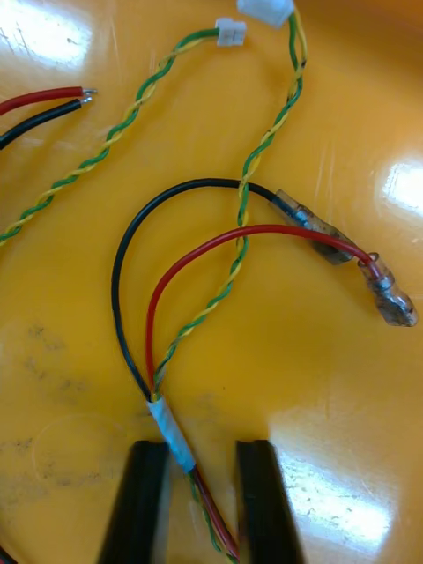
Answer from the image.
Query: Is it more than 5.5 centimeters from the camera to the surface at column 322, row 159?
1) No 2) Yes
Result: 2
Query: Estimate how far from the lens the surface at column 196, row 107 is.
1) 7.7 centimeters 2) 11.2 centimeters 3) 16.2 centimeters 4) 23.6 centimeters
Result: 1
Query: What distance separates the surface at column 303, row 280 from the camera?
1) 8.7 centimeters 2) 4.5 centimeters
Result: 1
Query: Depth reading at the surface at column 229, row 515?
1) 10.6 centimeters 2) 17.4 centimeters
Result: 1
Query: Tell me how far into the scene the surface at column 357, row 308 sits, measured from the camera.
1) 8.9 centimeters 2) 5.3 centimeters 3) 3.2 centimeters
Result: 1
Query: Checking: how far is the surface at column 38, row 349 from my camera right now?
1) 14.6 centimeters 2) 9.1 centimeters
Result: 2
